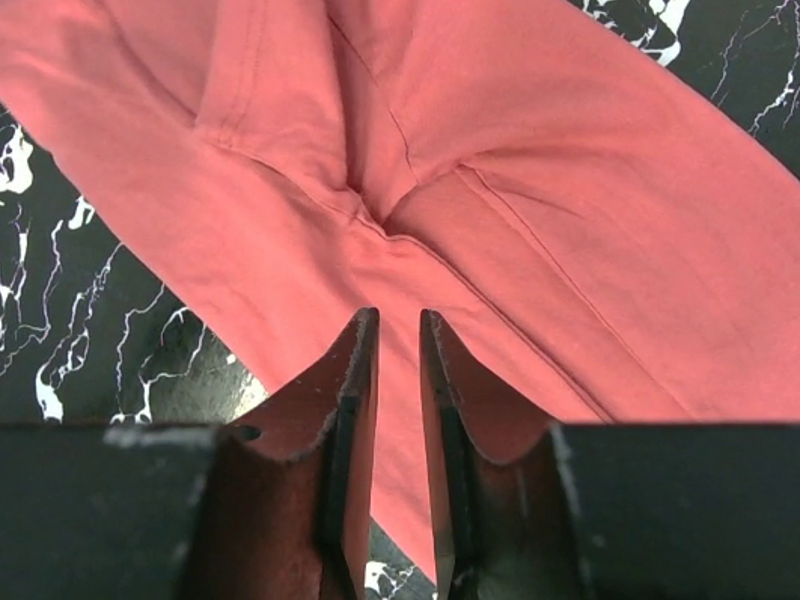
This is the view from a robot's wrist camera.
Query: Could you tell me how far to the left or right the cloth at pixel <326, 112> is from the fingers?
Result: That's 3.6 cm left.
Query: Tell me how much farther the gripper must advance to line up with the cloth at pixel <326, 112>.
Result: Around 15.9 cm forward.
